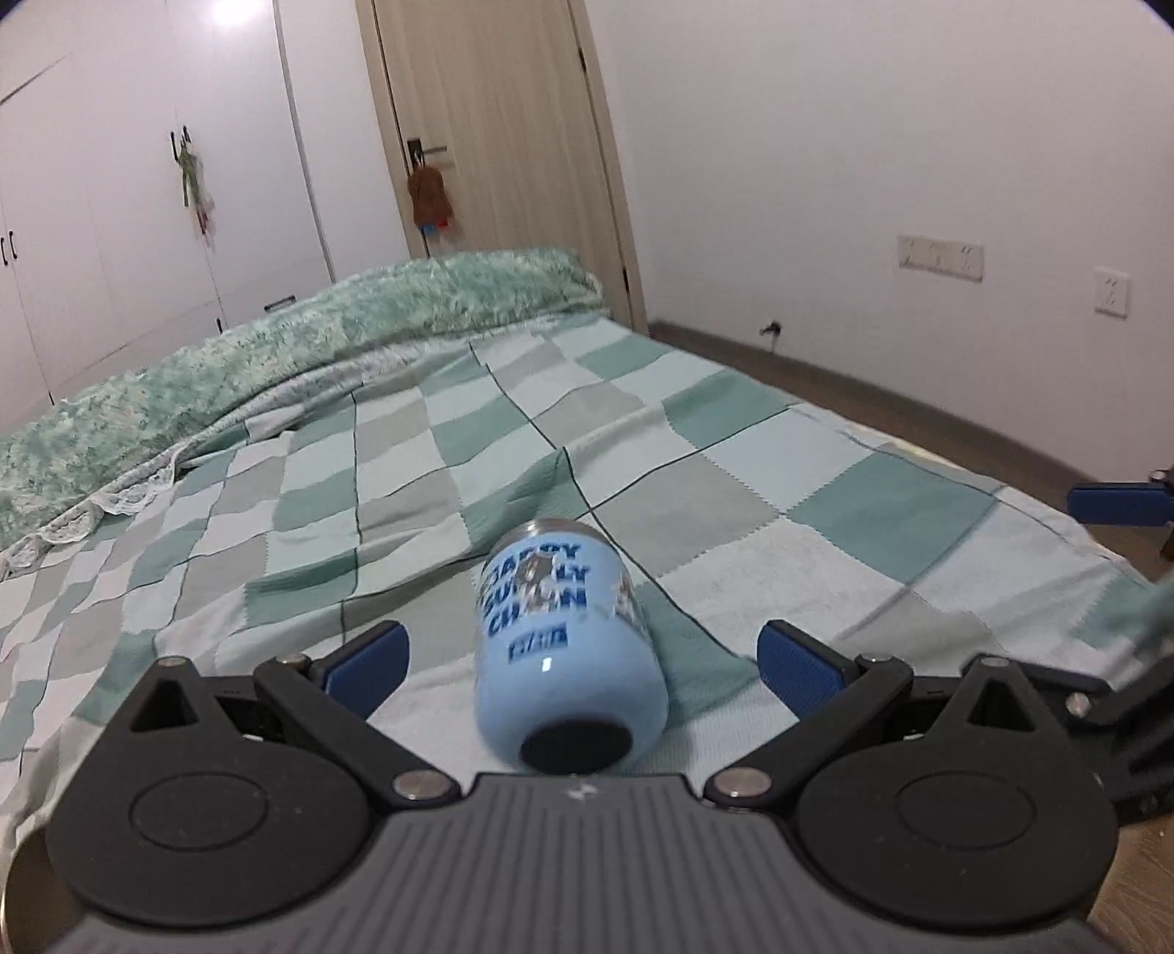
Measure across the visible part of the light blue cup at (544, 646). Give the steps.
Actual span ≈ 7.5 cm
Edges: (475, 646), (653, 646)
Apparent span = 653 − 475 = 178 px
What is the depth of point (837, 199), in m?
1.236
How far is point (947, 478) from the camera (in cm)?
31.2
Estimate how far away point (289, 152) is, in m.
1.455
